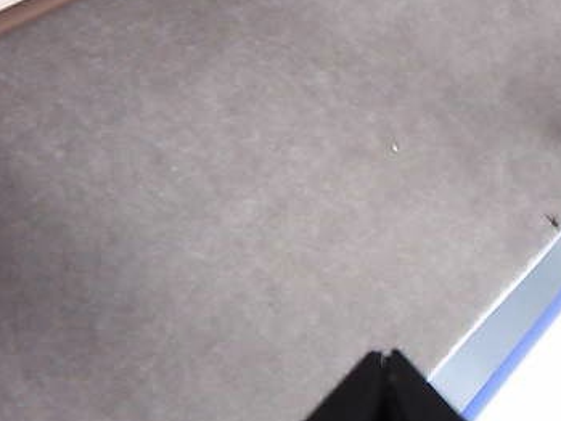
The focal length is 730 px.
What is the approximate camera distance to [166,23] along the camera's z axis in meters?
0.356

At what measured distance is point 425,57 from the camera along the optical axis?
397mm

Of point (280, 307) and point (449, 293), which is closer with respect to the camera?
point (280, 307)

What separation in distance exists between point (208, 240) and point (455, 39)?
0.188 metres

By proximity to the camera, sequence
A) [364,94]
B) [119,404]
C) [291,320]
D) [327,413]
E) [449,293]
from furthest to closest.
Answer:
[364,94], [449,293], [291,320], [119,404], [327,413]

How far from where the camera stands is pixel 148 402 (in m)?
0.299

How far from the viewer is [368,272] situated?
34.5 centimetres

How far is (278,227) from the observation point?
0.339m

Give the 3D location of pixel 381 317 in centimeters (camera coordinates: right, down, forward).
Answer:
(4.7, 5.0, 33.9)

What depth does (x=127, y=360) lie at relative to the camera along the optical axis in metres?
0.301

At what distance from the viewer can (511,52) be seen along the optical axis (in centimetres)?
41.7

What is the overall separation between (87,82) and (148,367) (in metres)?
0.126

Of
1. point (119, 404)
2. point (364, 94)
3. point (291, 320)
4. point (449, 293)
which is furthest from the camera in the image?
point (364, 94)

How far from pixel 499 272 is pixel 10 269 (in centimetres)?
22.6

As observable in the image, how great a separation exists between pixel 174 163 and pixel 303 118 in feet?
0.223

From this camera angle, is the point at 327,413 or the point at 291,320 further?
the point at 291,320

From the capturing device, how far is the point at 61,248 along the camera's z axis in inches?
12.14

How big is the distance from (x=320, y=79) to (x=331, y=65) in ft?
0.038

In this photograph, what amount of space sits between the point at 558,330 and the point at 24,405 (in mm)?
252

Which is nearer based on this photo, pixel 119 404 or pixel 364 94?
pixel 119 404

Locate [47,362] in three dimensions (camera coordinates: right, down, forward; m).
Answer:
(-0.088, 0.058, 0.293)

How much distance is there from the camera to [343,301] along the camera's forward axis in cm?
33.6

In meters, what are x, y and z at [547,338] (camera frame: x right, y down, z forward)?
(0.138, 0.066, 0.363)
